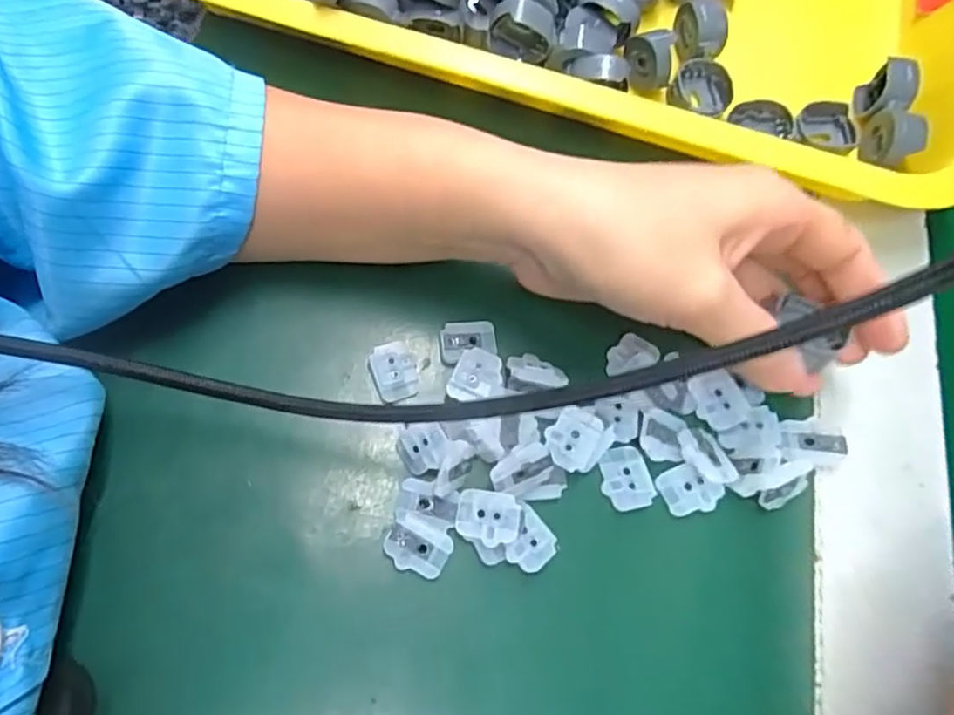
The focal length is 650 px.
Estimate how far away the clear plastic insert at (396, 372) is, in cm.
24.6
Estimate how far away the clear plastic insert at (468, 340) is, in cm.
25.1
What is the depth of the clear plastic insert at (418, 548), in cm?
22.0
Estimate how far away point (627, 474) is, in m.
0.23
